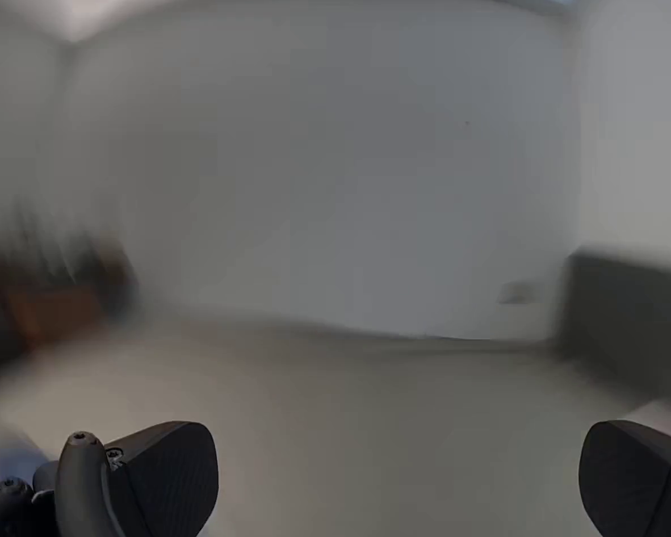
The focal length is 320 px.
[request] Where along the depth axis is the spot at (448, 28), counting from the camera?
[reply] 123.6cm.
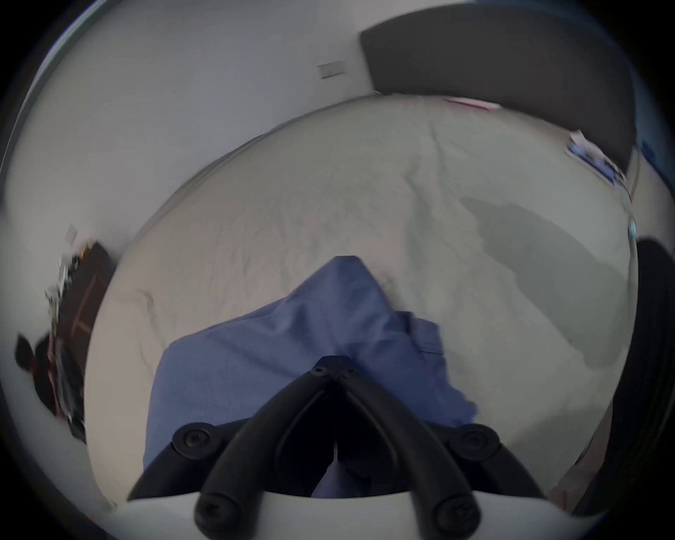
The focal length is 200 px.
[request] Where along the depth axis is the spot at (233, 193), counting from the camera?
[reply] 41.5cm.
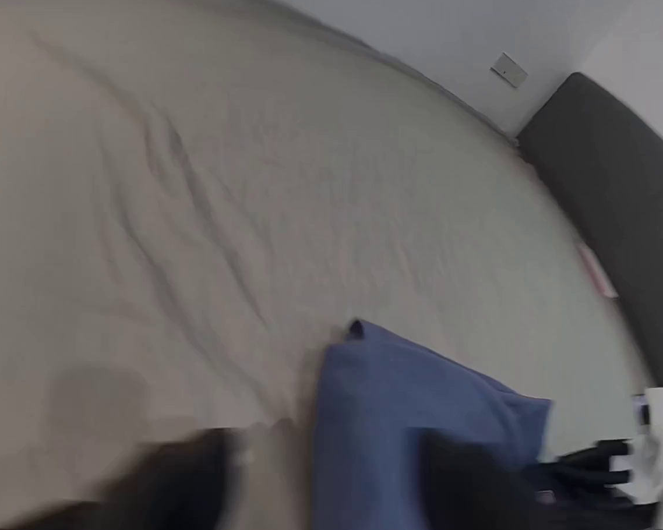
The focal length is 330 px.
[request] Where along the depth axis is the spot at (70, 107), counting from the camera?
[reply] 22.1cm.
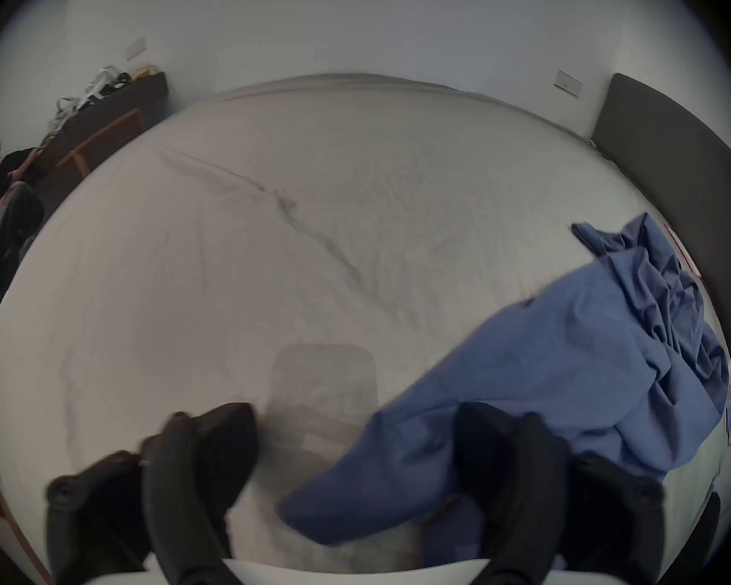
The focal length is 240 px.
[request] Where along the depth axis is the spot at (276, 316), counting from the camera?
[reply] 12.9cm.
